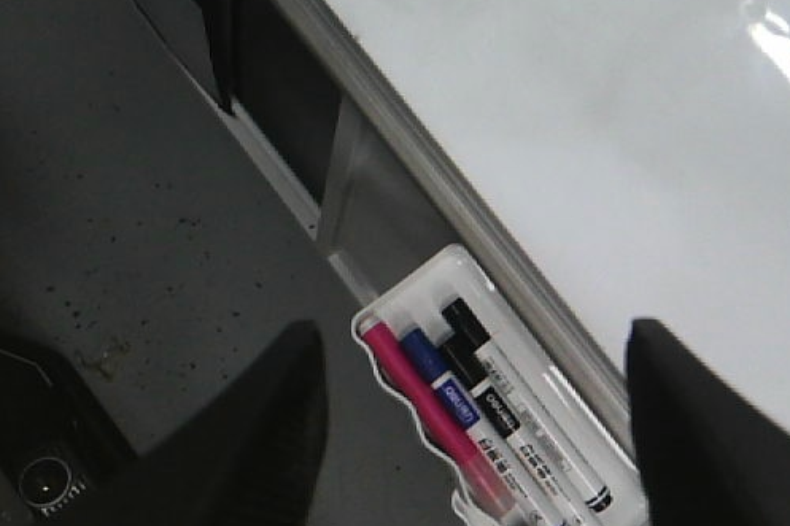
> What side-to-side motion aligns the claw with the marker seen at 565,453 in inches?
1.8 inches to the right
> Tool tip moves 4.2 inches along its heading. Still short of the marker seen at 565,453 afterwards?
yes
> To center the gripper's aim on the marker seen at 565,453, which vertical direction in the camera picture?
down
